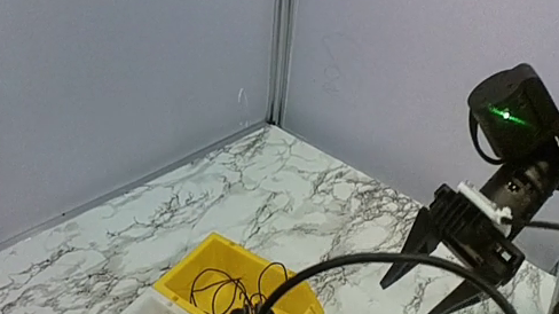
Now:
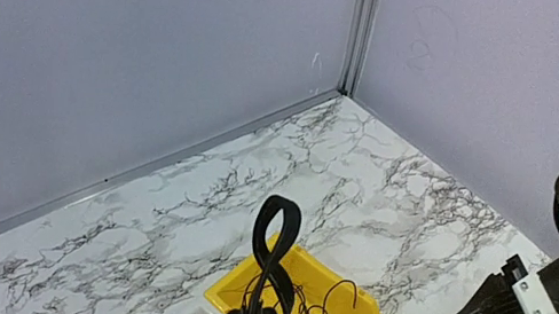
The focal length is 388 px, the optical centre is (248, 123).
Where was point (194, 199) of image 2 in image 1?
[142, 222]
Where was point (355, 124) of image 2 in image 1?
[283, 147]
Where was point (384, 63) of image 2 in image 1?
[304, 91]
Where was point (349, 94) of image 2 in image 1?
[277, 124]
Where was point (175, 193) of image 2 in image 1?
[125, 217]
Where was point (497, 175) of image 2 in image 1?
[419, 173]
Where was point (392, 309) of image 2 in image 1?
[329, 294]
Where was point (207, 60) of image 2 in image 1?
[143, 99]
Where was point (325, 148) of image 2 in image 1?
[256, 169]
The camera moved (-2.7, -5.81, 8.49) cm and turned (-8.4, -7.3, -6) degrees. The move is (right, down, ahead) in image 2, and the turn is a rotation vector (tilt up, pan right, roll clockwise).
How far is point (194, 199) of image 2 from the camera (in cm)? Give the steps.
Same point in image 1: (142, 222)
Lens distortion: too large to triangulate
Estimated depth ≈ 56.9 cm
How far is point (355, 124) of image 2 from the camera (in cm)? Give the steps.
Same point in image 1: (283, 147)
Lens distortion: small
Corrected for the turn = (283, 147) rotated by (8.4, 7.3, 6) degrees = (334, 96)
Shift in y = 96 − 124 = -28 px
Pixels from centre = 96 − 123 = -27 px
Depth = (focal length × move down − pixels from centre × move ahead) / shift = (388 × (-5.81) − (-27) × 8.49) / (-28) = (-2254.28 − (-229.23)) / (-28) = -2025.05 / (-28) = 72.3 cm
